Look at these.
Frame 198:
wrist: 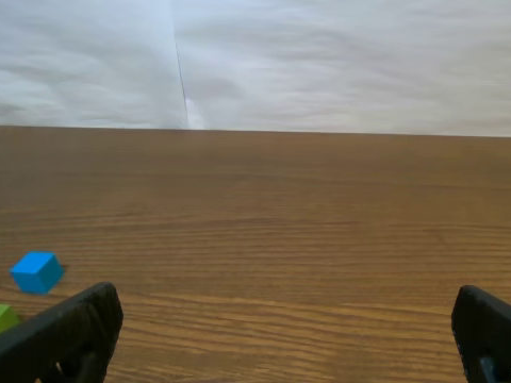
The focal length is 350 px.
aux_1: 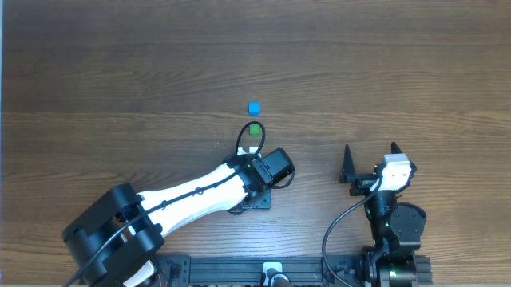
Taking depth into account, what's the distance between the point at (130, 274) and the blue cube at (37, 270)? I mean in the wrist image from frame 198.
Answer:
approximately 7.7 cm
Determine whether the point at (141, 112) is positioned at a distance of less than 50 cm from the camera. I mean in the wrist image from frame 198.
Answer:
nope
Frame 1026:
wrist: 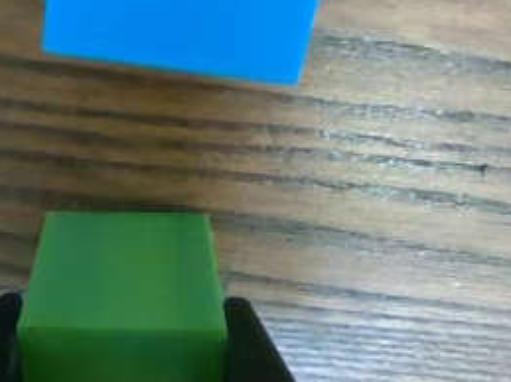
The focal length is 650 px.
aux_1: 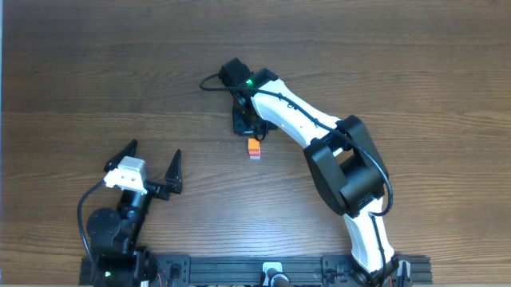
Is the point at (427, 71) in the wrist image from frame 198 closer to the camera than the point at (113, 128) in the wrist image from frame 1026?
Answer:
nope
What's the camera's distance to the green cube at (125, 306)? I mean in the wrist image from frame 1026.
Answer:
approximately 8.4 cm
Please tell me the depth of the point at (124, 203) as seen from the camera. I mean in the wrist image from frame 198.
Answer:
approximately 46.4 cm
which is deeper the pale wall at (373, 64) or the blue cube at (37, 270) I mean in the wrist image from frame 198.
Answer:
the pale wall
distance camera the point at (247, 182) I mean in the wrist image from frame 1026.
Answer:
approximately 10.2 cm
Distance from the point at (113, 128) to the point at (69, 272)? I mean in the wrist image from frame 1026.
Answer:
approximately 2.2 cm
